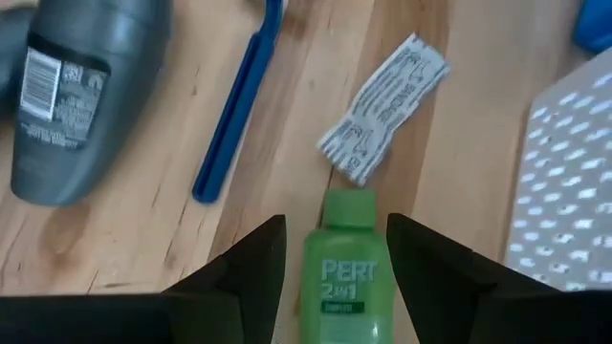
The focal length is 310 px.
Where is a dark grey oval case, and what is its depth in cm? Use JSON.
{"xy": [77, 96], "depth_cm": 11.8}
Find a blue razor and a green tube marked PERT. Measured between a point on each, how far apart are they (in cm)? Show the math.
Blue razor: pixel (234, 114), depth ~ 14.3 cm
Green tube marked PERT: pixel (341, 277), depth ~ 12.3 cm
Gap across the image ~ 8.3 cm
Depth gap = 14.3 - 12.3 = 2.0 cm
Total distance = sqrt(gap across the image**2 + depth gap**2) = sqrt(8.3**2 + 2.0**2) = 8.5 cm
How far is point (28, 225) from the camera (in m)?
0.136
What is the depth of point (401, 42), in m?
0.163
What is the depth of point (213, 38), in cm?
15.6
